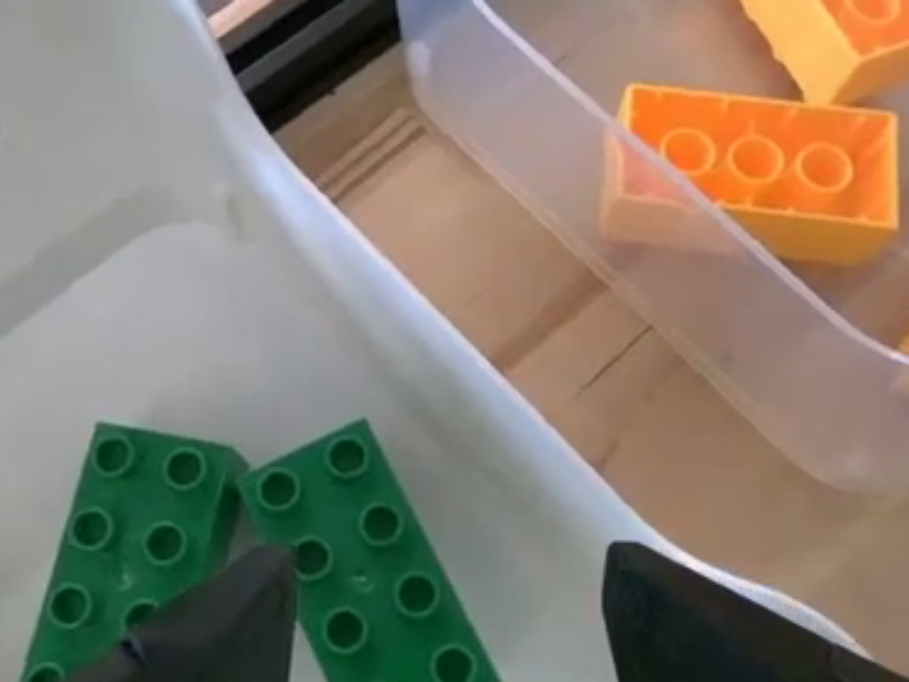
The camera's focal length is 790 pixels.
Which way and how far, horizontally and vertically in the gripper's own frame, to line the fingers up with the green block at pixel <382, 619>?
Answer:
1.2 cm left, then 3.5 cm down
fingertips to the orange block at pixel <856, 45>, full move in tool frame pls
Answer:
10.6 cm right, then 8.2 cm up, then 12.3 cm forward
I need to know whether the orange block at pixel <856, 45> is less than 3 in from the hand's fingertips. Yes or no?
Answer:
No
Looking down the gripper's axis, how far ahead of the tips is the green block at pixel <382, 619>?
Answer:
4.5 cm
